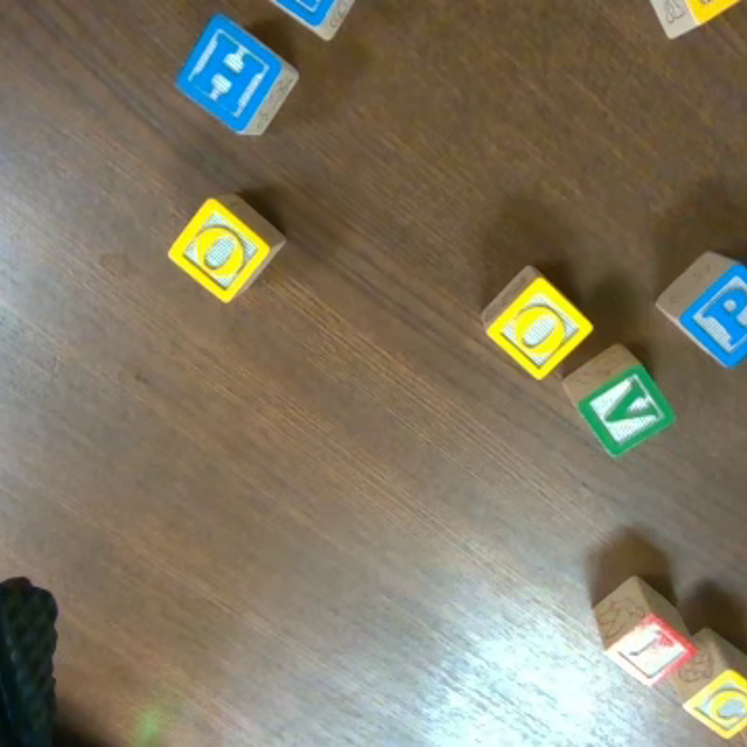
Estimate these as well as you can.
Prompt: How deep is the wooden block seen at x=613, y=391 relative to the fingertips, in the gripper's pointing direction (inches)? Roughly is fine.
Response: Roughly 7 inches.

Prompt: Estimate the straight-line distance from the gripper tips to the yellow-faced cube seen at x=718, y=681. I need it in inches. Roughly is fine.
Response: approx 11 inches

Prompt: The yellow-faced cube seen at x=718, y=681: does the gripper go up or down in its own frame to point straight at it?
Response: It's down.

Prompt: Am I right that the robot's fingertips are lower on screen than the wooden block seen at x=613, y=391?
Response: Yes.

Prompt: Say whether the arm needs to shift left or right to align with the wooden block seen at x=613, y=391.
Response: Right for the wooden block seen at x=613, y=391.

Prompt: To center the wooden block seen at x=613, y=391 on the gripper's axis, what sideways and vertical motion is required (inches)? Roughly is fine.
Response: The gripper should go 4 inches right and 2 inches down.

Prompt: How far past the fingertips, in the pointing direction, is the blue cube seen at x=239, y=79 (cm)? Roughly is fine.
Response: Around 19 centimetres forward.

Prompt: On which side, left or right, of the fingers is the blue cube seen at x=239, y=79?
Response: For the blue cube seen at x=239, y=79, it's left.

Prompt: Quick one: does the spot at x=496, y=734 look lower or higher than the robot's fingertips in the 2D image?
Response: In the 2D image, the spot at x=496, y=734 appears lower than the robot's fingertips.

